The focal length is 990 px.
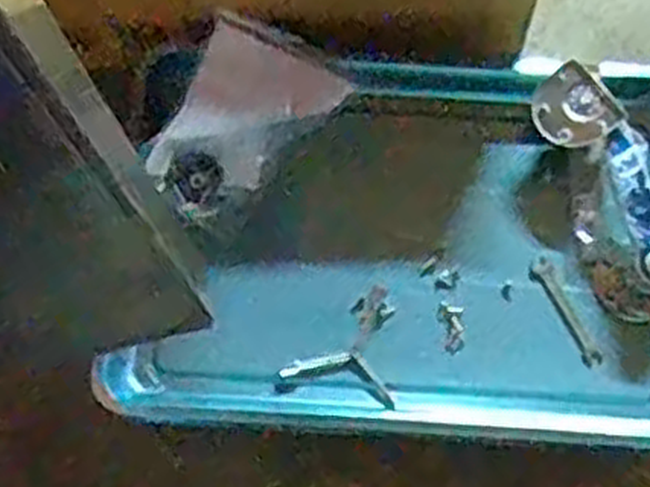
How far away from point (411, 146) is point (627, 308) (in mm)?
273

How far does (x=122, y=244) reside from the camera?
97.9 centimetres

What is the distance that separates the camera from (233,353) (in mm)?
966

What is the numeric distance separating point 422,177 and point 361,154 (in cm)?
6.7

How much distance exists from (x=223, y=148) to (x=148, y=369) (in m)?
0.232

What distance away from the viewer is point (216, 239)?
995mm

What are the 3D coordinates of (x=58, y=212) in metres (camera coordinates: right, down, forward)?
(-0.255, -0.030, 0.966)

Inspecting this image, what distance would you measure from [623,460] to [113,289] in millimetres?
525

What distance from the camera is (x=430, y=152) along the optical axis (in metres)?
1.025

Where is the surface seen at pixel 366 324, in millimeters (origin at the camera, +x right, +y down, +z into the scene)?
(41, 81, 980)

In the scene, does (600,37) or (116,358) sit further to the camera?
(600,37)

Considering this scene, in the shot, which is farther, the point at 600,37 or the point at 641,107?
the point at 600,37

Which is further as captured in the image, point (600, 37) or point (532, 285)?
point (600, 37)

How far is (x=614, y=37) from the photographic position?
1.076 m

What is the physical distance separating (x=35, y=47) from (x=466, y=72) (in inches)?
16.87

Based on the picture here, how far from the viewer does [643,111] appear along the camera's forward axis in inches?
38.78

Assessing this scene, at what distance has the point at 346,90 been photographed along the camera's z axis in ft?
3.380

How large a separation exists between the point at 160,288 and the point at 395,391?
9.86 inches

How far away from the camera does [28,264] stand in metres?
0.962

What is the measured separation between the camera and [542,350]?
0.958m

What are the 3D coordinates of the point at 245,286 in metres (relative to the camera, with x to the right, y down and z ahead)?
(-0.078, 0.043, 0.989)
